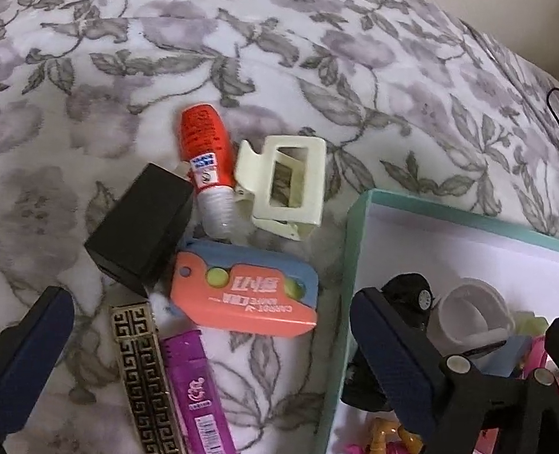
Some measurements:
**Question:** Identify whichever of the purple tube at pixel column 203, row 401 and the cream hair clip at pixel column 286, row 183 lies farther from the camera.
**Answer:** The cream hair clip.

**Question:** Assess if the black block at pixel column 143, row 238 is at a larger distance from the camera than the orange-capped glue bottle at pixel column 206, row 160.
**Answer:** No.

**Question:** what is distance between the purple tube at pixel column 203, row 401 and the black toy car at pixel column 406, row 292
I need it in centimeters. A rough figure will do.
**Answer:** 11 centimeters.

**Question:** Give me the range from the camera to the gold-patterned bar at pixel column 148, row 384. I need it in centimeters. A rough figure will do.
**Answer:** 14 centimeters.

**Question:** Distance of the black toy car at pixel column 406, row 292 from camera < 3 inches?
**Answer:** No.

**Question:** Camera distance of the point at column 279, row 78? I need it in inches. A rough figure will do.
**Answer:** 9 inches.

